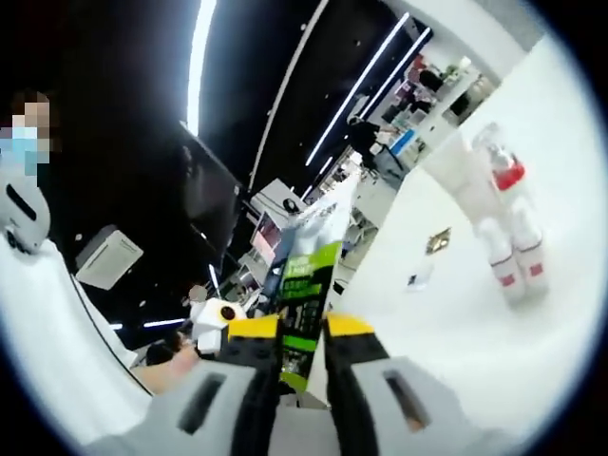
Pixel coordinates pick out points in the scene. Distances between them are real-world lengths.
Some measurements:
Straight-line distance, point (246, 351) to point (382, 68)? Answer in a sentence.
=> They're about 591.4 centimeters apart.
Point (382, 68) and point (424, 212): which of them is farther from the lens? Tell me briefly.
=> Farther: point (382, 68)
So which is further, point (330, 83) or point (471, 184)? Answer in a sentence.
=> I think point (330, 83).
What's the distance to point (205, 90) from the camera position? Tell me briefly.
=> Depth: 165.0 centimeters.
